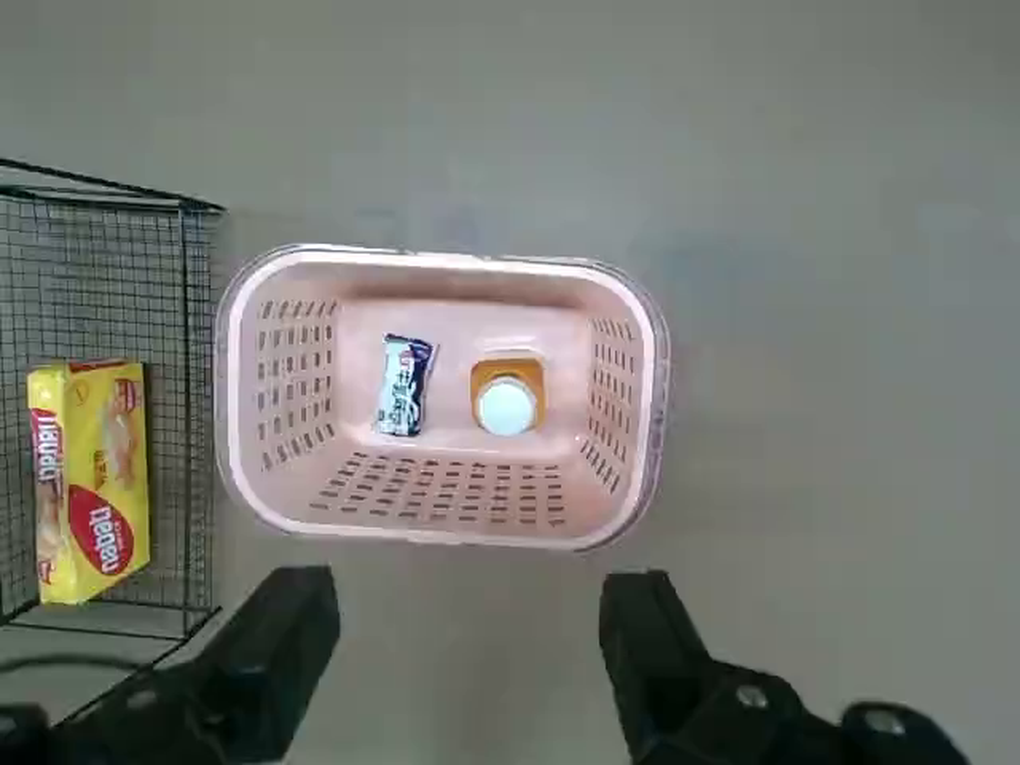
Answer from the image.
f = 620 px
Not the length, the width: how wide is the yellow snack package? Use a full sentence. Edge to edge, the yellow snack package spans 92 millimetres.
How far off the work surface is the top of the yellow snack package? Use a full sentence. Measured up from the work surface, the highest point of the yellow snack package is at 100 millimetres.
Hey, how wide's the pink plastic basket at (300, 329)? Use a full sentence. The real-world width of the pink plastic basket at (300, 329) is close to 195 millimetres.
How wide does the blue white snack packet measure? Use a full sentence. From the image, the width of the blue white snack packet is estimated at 36 millimetres.
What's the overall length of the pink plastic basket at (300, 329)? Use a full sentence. In the real world, the longest dimension of the pink plastic basket at (300, 329) is about 300 millimetres.
